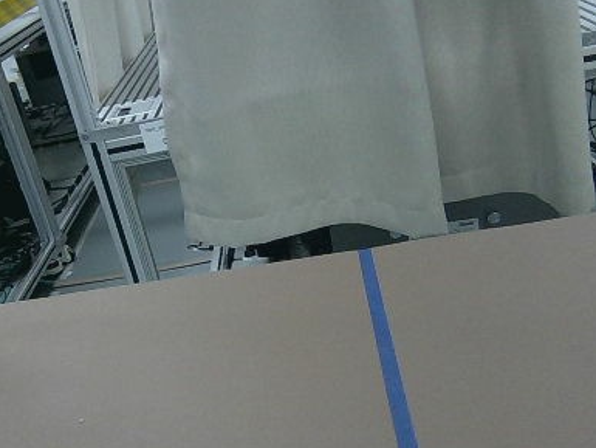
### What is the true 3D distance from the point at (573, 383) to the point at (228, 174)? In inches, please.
31 in

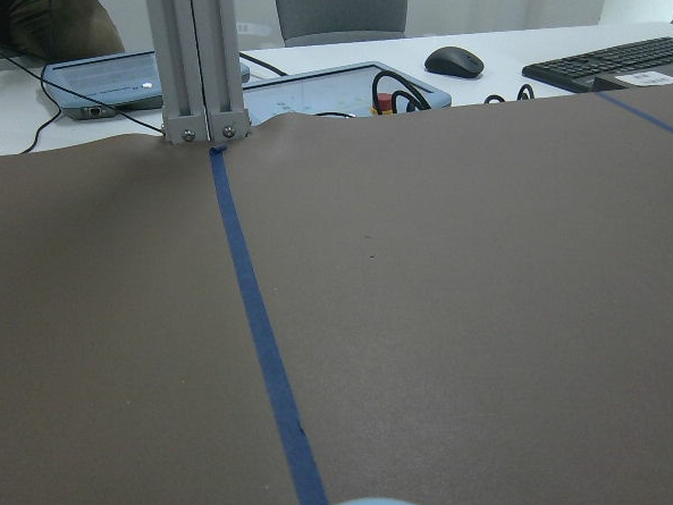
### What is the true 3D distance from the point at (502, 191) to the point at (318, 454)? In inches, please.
10 in

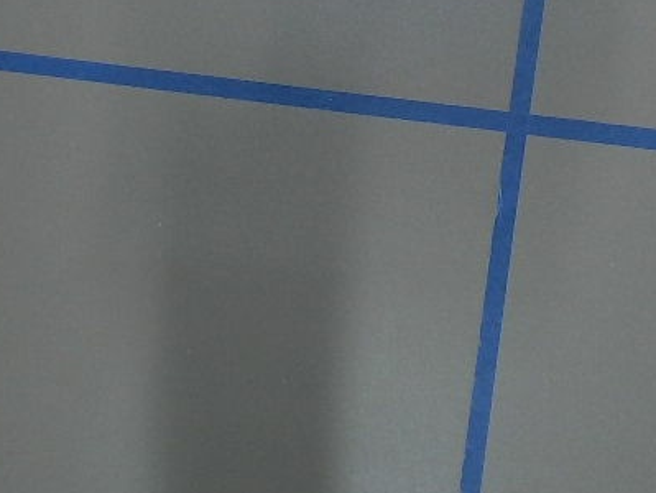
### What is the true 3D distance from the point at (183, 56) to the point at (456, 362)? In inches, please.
8 in

